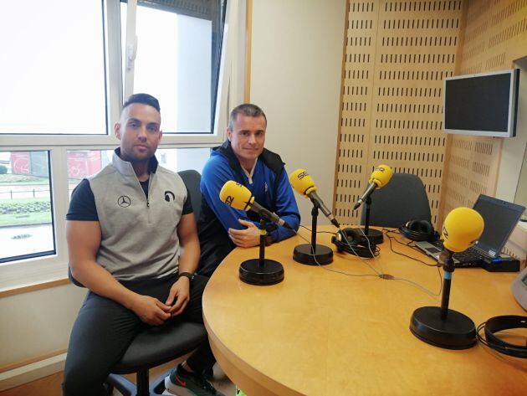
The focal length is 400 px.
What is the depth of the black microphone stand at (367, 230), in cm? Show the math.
Edges: (366, 198), (379, 244)
Actual size across the view ≈ 24.5 cm
Size in the image = √((379 - 366)² + (244 - 198)²) = 48 px
Distance = focal length · actual size / size in the image = 400 · 24.5 / 48 = 204.2 cm
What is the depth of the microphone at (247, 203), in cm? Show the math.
Edges: (219, 191), (294, 231)
Actual size across the view ≈ 31.6 cm
Size in the image = √((294 - 219)² + (231 - 191)²) = 85 px
Distance = focal length · actual size / size in the image = 400 · 31.6 / 85 = 148.7 cm
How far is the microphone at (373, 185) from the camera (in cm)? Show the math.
Edges: (381, 164), (356, 209)
Actual size across the view ≈ 24.0 cm
Size in the image = √((381 - 356)² + (209 - 164)²) = 51 px
Distance = focal length · actual size / size in the image = 400 · 24.0 / 51 = 188.2 cm
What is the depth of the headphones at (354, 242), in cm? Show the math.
Edges: (331, 238), (377, 248)
Actual size across the view ≈ 21.9 cm
Size in the image = √((377 - 331)² + (248 - 238)²) = 47 px
Distance = focal length · actual size / size in the image = 400 · 21.9 / 47 = 186.4 cm
